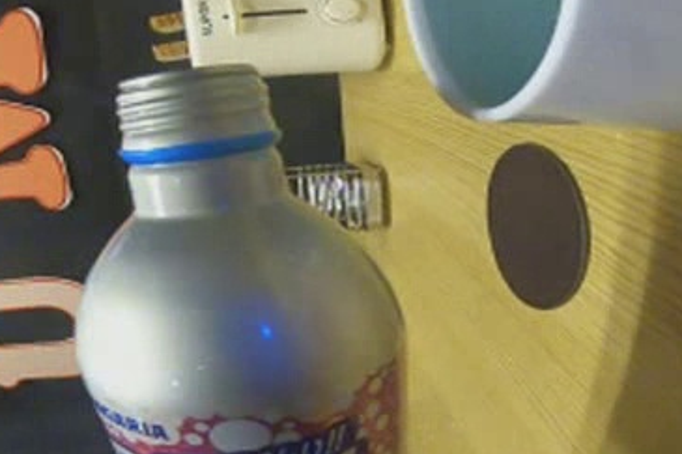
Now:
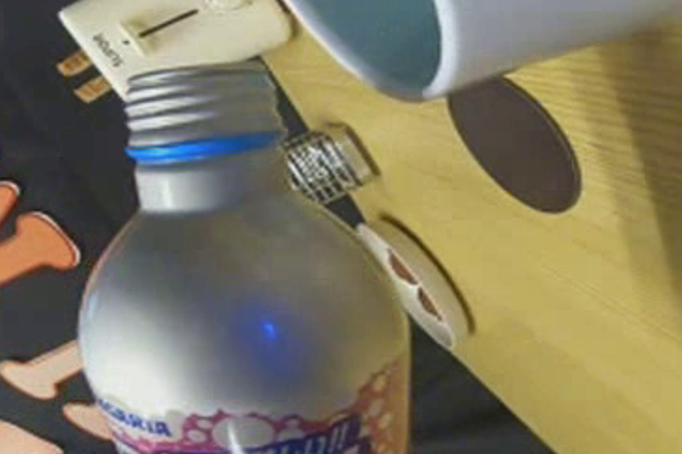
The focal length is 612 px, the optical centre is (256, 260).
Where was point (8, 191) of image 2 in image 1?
[38, 118]
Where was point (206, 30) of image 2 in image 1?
[304, 33]
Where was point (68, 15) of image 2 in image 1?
out of view
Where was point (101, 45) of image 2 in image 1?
[202, 12]
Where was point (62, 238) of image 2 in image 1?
[63, 179]
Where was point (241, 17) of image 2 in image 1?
[343, 32]
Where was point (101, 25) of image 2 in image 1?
out of view
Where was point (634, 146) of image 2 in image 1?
[649, 261]
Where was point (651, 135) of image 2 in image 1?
[670, 252]
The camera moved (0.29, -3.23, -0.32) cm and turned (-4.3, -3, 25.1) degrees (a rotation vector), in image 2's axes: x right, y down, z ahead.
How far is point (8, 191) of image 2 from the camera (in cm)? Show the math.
Match in image 1: (38, 118)
Lens distortion: too large to triangulate
Depth by eye: about 88.5 cm
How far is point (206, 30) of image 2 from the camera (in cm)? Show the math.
Match in image 1: (304, 33)
Lens distortion: too large to triangulate
Depth by eye: about 45.6 cm
